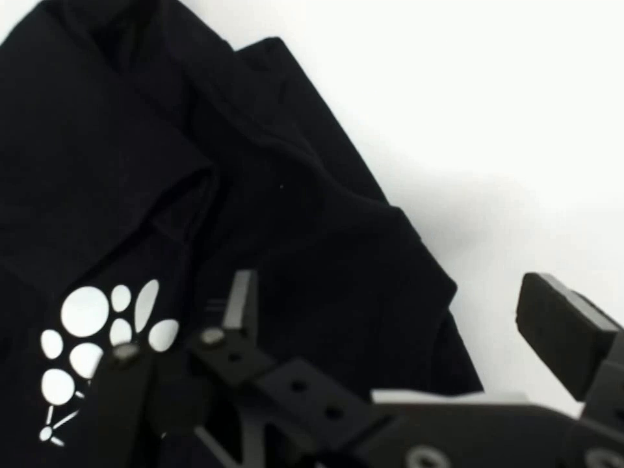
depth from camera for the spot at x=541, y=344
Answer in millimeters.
148
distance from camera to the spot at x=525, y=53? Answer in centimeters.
21.1
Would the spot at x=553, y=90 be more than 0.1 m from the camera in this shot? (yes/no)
Yes
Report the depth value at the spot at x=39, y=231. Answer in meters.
0.239
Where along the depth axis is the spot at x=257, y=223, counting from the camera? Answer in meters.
0.226
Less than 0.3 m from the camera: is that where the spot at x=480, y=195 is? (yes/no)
Yes
